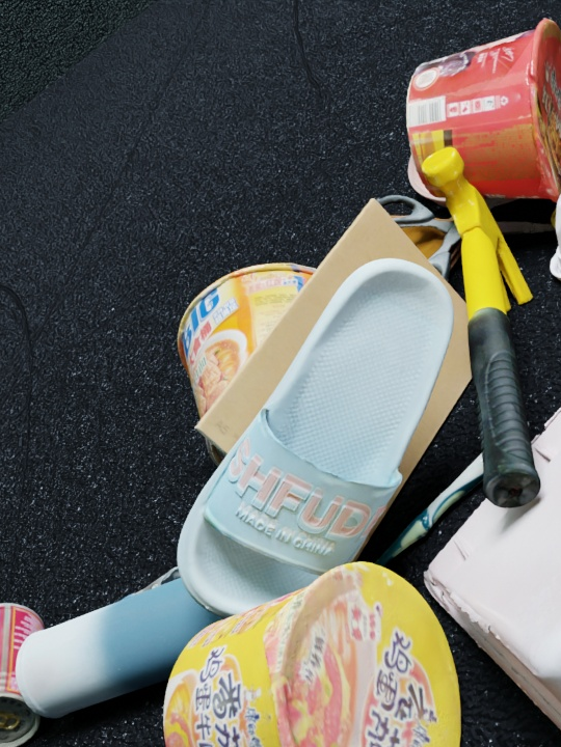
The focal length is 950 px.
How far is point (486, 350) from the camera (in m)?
0.619
